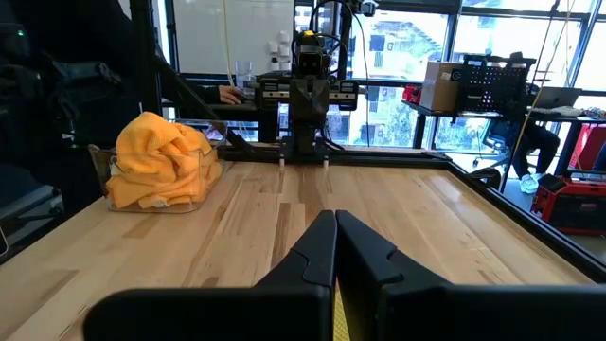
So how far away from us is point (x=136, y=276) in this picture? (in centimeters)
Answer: 35.5 cm
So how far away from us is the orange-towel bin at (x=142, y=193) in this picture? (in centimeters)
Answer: 47.7 cm
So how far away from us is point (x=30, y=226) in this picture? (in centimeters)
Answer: 42.1 cm
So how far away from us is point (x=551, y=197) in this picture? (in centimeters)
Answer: 221.7 cm
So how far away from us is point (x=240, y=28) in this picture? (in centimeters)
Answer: 266.4 cm
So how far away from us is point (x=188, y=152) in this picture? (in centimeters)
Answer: 48.5 cm
